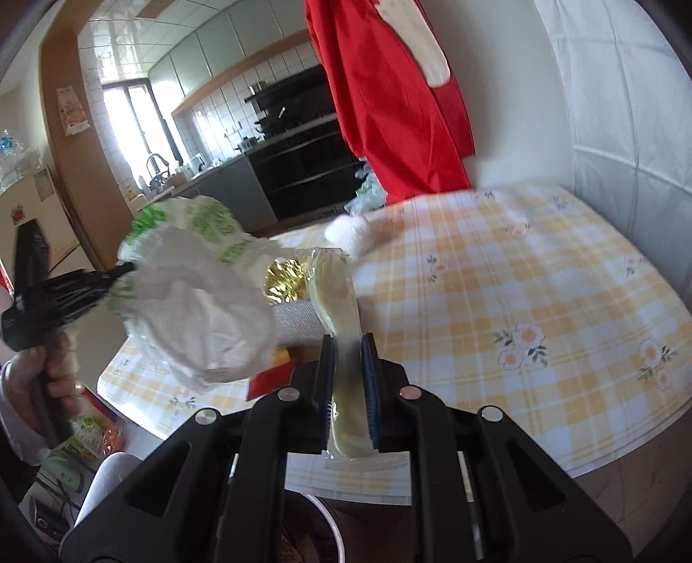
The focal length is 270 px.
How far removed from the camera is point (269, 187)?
2.120 metres

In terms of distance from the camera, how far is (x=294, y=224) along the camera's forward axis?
226.4 cm

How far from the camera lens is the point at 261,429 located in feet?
0.197

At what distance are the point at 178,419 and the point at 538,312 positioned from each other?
51.0 centimetres

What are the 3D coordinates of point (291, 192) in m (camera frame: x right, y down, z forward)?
(-0.463, -0.714, 2.135)

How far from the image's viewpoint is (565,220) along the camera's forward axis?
360 mm

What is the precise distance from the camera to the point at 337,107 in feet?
1.701

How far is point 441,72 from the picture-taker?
386 mm

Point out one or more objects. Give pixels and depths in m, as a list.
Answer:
- pale wrapped packet (335,298): 0.137 m

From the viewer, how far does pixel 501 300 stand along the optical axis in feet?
0.961

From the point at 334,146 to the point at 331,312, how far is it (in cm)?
200.2

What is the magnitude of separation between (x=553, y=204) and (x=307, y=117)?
226.2 cm

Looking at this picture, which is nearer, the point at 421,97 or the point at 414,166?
the point at 421,97

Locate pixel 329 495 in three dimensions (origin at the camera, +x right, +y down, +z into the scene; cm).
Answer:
(-1.6, 19.8, 18.3)

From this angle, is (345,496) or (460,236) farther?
(460,236)

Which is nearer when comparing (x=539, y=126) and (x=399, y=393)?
(x=399, y=393)

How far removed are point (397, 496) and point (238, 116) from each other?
3005mm

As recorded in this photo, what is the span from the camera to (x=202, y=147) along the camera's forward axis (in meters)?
2.456
